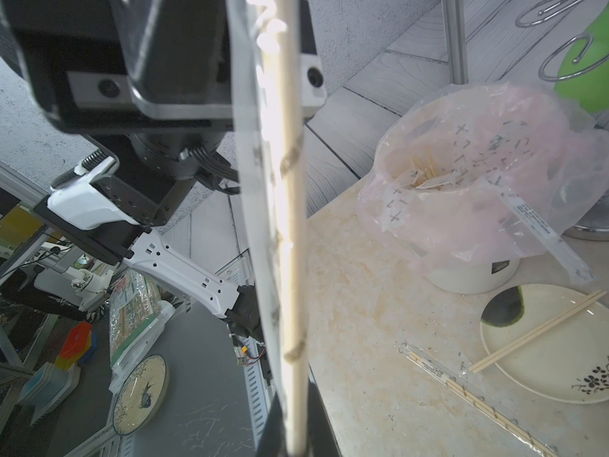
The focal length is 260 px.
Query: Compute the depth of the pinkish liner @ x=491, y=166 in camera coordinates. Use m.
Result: roughly 0.282 metres
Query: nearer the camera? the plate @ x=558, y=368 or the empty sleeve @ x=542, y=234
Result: the empty sleeve
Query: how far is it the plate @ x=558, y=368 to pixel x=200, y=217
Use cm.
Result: roughly 74.6 centimetres
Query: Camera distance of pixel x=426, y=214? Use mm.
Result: roughly 300 millimetres
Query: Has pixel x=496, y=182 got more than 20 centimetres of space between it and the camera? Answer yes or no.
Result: yes
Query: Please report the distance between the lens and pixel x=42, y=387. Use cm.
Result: roughly 178.2 centimetres
